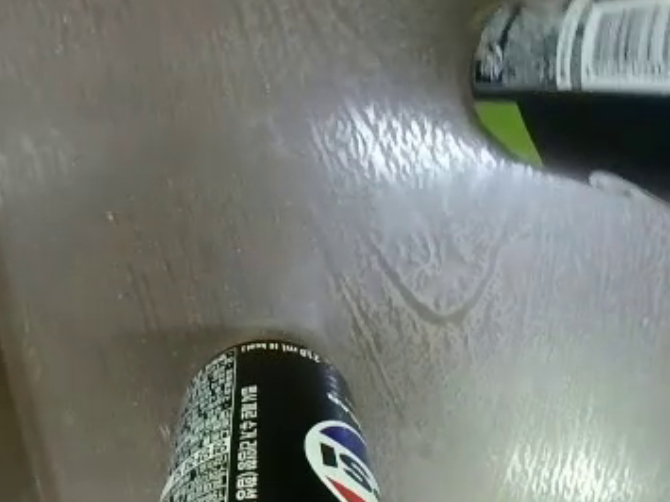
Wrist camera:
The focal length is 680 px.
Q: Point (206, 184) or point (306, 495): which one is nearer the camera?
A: point (306, 495)
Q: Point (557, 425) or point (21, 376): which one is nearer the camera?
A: point (21, 376)
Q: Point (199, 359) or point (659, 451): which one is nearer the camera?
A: point (199, 359)
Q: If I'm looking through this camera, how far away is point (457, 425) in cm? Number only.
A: 21.3
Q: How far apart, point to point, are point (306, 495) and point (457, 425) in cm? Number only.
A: 10.6
